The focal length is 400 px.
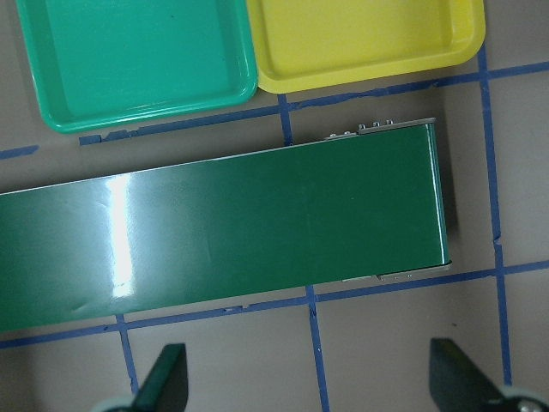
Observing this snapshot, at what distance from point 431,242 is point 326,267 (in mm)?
113

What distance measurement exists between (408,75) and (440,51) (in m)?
0.041

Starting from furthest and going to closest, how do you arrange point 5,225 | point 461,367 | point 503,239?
point 503,239 → point 5,225 → point 461,367

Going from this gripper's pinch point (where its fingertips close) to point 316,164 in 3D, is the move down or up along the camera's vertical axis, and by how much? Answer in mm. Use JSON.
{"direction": "up", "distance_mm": 101}

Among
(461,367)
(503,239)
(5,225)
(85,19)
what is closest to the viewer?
(461,367)

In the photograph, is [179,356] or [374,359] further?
[374,359]

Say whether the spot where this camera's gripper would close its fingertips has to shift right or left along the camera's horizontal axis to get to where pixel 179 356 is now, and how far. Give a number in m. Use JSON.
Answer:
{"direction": "left", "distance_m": 0.044}

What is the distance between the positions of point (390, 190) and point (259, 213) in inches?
5.43

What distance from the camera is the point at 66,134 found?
1.573 ft

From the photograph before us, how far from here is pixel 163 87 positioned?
18.37 inches

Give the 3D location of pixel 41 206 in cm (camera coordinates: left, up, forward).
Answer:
(24.8, 0.0, 42.1)

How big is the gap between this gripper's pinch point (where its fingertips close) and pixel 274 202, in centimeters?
26.4

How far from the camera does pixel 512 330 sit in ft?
1.662

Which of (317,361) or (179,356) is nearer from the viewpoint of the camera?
(179,356)

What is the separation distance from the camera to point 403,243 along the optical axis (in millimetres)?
419

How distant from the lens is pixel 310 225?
1.372 ft

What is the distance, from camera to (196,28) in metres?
0.457

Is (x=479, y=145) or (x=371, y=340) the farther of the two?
(x=371, y=340)

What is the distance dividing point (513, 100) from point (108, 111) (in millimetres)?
478

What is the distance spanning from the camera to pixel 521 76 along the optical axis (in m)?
0.464

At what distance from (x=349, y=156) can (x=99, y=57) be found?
0.311 metres

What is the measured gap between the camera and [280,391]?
20.53 inches

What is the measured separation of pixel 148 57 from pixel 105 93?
67 millimetres

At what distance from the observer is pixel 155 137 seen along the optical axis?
0.480m

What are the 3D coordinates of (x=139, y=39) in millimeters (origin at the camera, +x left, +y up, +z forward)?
(158, 192, 461)

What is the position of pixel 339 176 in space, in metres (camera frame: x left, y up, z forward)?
(-0.065, 0.031, 0.411)

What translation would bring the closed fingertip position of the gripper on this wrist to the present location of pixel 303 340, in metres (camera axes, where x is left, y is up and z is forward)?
(-0.023, -0.114, 0.351)
